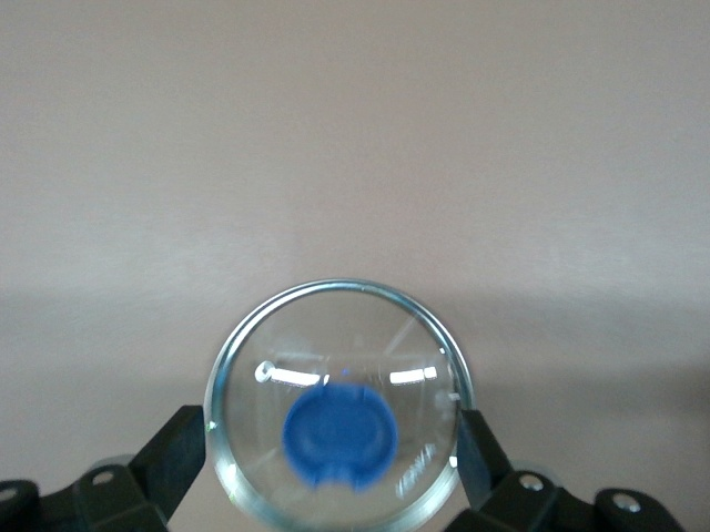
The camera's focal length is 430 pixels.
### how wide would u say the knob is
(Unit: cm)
Roughly 6 centimetres.

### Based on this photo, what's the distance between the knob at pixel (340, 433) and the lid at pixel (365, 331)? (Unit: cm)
Roughly 7 centimetres.

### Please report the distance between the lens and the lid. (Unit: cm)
Roughly 29 centimetres.

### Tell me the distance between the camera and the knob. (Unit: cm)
Roughly 23 centimetres.

